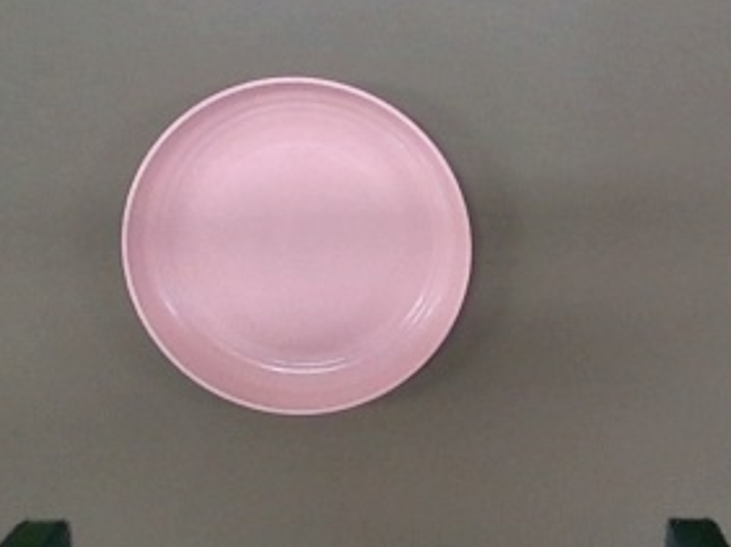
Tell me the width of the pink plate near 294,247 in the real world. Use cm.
approx. 19.9 cm
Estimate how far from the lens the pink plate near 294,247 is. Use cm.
approx. 59.2 cm
